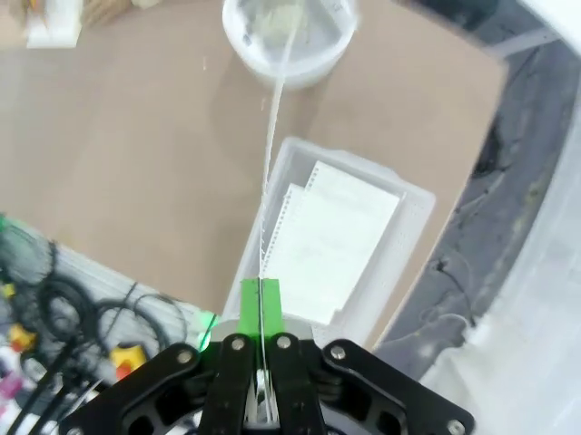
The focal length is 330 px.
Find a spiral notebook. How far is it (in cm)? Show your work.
Position in the image: (331, 222)
Edge pixels: (275, 225), (366, 266)
Size in the image = √((366 − 275)² + (266 − 225)²) = 100 px
Actual size ≈ 15.8 cm
Distance from the camera = focal length × actual size ÷ size in the image = 330 × 15.8 ÷ 100 = 52.1 cm
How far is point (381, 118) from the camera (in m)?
0.455
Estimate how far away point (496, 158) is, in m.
1.320
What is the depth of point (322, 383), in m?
0.099
